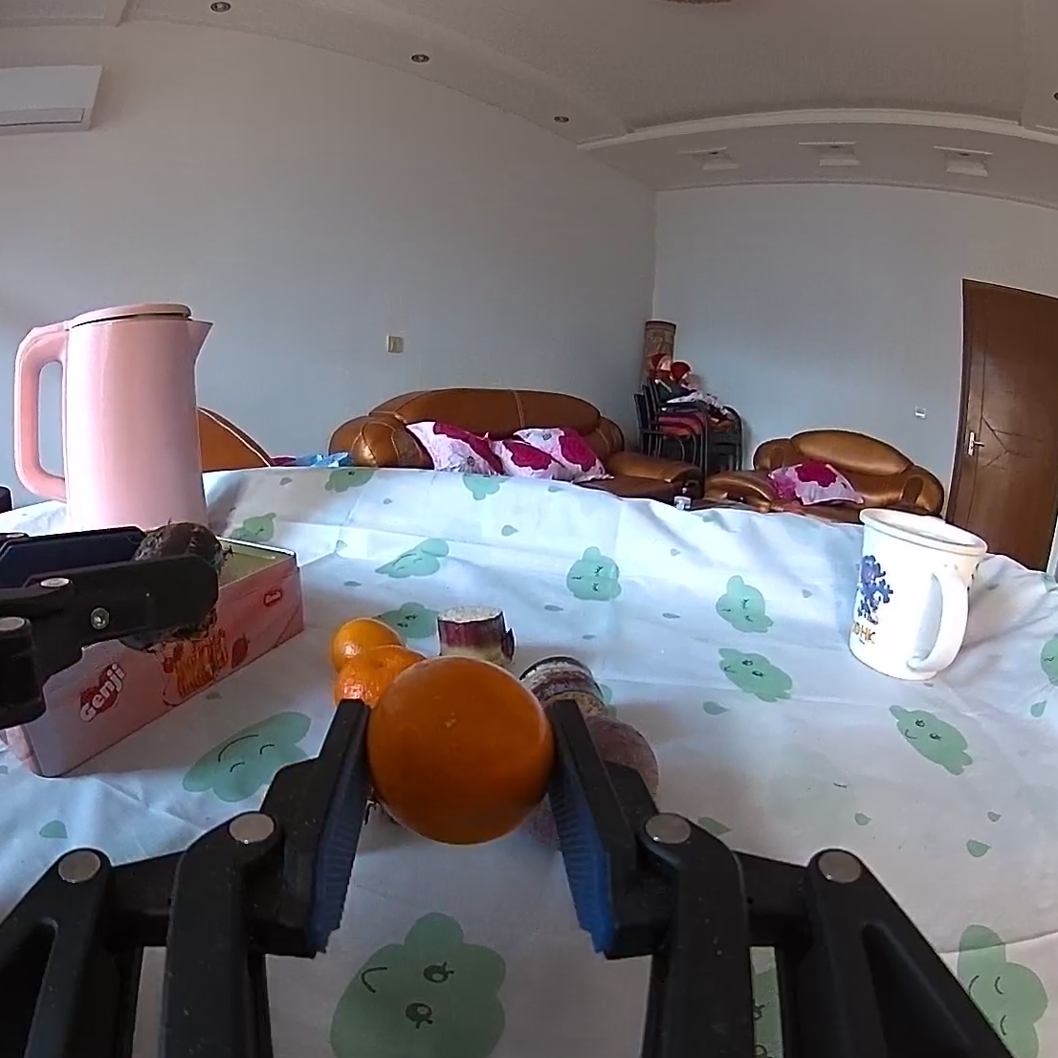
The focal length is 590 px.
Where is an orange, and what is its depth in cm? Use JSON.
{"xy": [459, 740], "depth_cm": 9.5}
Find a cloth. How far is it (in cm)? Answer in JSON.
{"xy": [805, 762], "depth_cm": 22.4}
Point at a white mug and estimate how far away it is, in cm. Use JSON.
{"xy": [916, 559], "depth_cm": 27.5}
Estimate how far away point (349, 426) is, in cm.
282.8
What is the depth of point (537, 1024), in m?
0.118
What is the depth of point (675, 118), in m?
2.848
